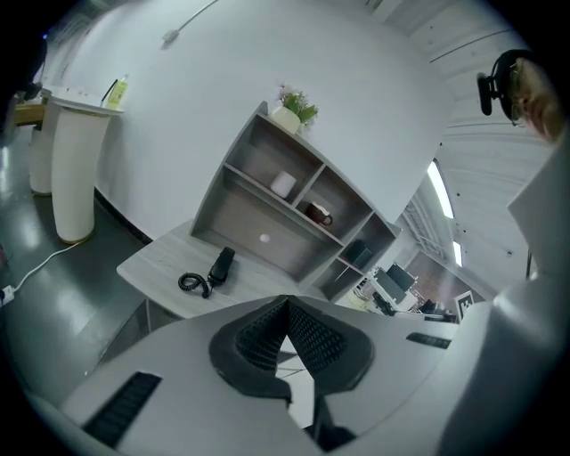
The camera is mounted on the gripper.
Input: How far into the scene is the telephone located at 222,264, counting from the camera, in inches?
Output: Its depth is about 16.5 in.
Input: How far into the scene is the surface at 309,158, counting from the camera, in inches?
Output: Its depth is about 20.4 in.
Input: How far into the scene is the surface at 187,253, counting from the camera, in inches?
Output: Its depth is about 16.8 in.
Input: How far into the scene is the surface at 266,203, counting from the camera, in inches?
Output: Its depth is about 24.8 in.
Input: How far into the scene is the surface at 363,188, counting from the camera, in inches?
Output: Its depth is about 25.3 in.
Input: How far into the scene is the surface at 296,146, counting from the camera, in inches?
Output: Its depth is about 18.8 in.
